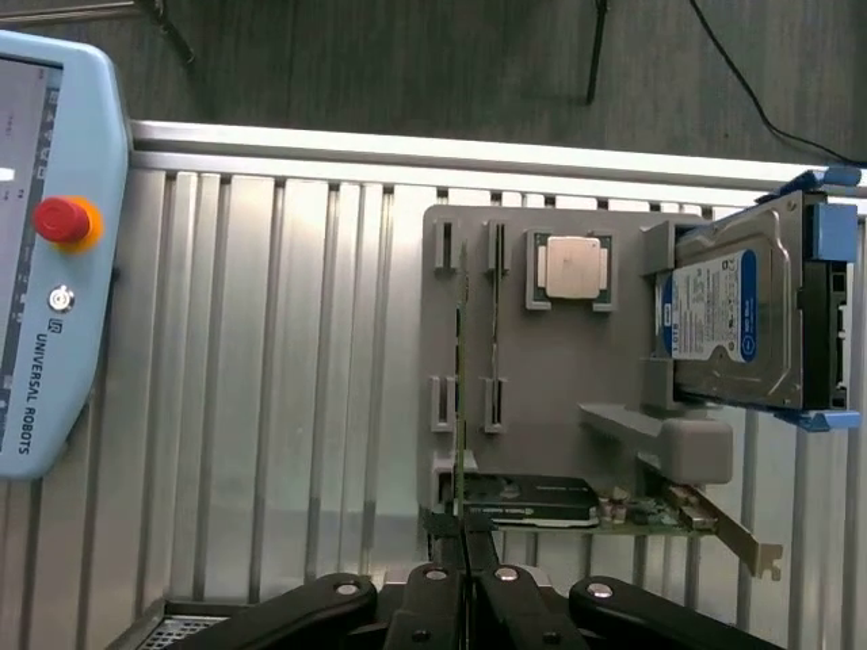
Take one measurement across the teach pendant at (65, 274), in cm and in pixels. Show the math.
Real size ≈ 26.9 cm
Opposite edges: (65, 41), (65, 442)
Size in the image = 442 − 41 = 401 px
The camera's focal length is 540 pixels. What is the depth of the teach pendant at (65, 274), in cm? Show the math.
Depth = focal length × real size ÷ size in the image = 540 × 26.9 ÷ 401 = 36.2 cm
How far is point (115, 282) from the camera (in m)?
0.381
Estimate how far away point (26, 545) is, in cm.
37.1
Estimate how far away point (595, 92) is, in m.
1.270
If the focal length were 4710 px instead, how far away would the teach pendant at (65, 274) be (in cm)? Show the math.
Depth = focal length × real size ÷ size in the image = 4710 × 26.9 ÷ 401 = 316.0 cm
